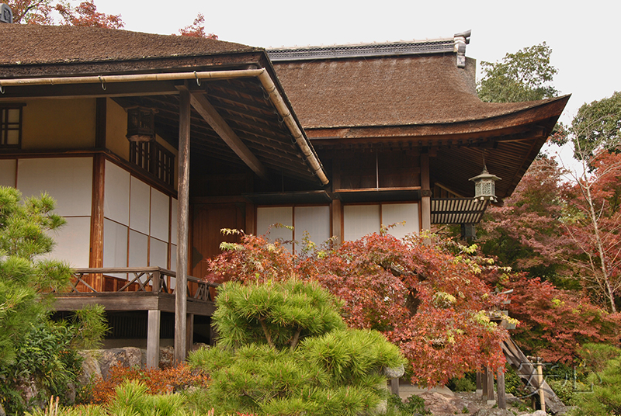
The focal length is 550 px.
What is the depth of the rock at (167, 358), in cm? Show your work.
Opposite edges: (167, 346), (166, 368)
Real span ≈ 27.9 cm
Span in the image = √((167 − 166)² + (368 − 346)²) = 22 px
Distance from the camera = focal length × real span ÷ span in the image = 550 × 27.9 ÷ 22 = 697.5 cm
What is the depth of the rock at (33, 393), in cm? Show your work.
Opposite edges: (24, 376), (39, 408)
Real span ≈ 28.1 cm
Span in the image = √((39 − 24)² + (408 − 376)²) = 35 px
Distance from the camera = focal length × real span ÷ span in the image = 550 × 28.1 ÷ 35 = 441.6 cm
